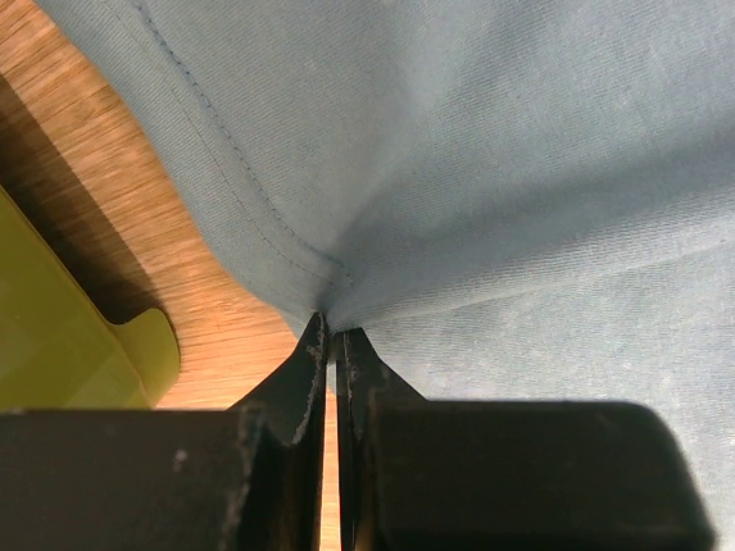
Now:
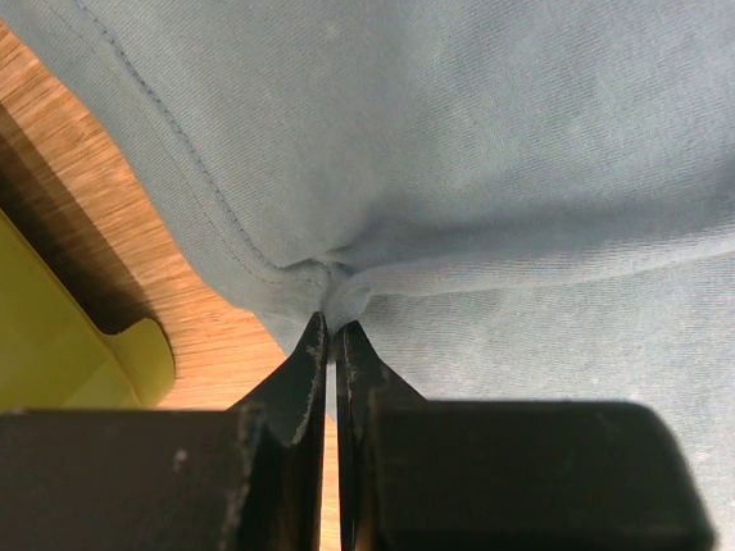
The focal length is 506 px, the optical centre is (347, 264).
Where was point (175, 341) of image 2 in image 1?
[181, 332]
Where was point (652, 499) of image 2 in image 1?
on the gripper
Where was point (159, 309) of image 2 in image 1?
[167, 298]
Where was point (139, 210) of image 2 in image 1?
[150, 193]
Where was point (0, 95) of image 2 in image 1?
[3, 68]
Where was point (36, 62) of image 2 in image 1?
[46, 31]
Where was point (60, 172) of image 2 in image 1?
[66, 152]
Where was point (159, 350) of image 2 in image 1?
[166, 341]
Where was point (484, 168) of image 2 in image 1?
[528, 144]
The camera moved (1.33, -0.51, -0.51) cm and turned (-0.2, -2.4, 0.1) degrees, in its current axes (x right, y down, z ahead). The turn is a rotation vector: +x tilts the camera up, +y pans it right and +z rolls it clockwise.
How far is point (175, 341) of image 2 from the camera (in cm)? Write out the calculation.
Match in image 1: (181, 332)
Lens distortion: small
With the camera's turn undone = (181, 332) rotated by (0.2, 2.4, -0.1) degrees = (204, 330)
Parallax in x = 204 - 175 = 29 px
Pixels from centre = 204 - 347 = -143 px
Depth = (focal length * move right - pixels from centre * move ahead) / parallax = (506 * 1.33 - (-143) * (-0.51)) / 29 = (672.98 - 72.93) / 29 = 600.05 / 29 = 20.7 cm
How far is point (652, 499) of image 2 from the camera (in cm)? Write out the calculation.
Match in image 1: it moves with the camera, so can't triangulate
Depth by eye: about 3.1 cm
